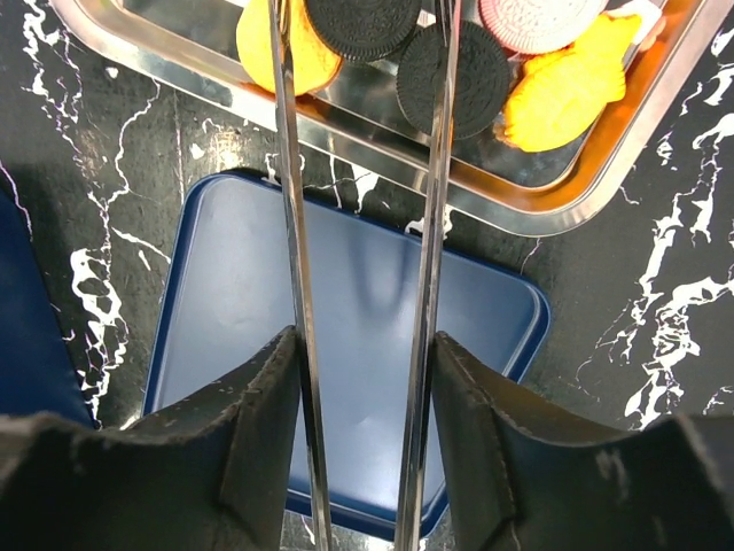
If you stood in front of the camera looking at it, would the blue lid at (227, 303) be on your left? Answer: no
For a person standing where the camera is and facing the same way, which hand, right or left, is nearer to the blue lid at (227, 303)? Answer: left
